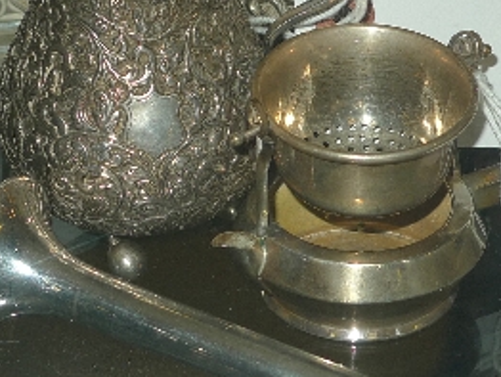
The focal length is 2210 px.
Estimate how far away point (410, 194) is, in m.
0.523
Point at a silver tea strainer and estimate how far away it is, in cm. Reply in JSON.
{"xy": [364, 115], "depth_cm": 56.7}
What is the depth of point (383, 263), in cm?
52.0
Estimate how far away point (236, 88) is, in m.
0.543
